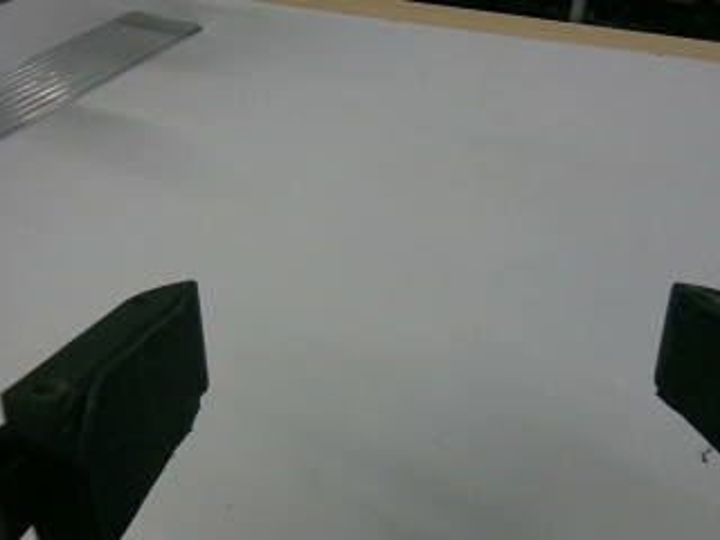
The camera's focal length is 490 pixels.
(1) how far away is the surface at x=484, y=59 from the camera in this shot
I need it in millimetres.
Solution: 339 millimetres
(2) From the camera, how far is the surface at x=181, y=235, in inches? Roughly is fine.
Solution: 10 inches
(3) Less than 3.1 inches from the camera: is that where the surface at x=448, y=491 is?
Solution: no
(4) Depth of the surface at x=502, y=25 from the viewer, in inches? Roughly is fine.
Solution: 17 inches
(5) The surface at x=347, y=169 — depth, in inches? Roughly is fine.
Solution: 11 inches
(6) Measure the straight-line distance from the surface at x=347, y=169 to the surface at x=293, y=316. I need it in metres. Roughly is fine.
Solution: 0.10 metres
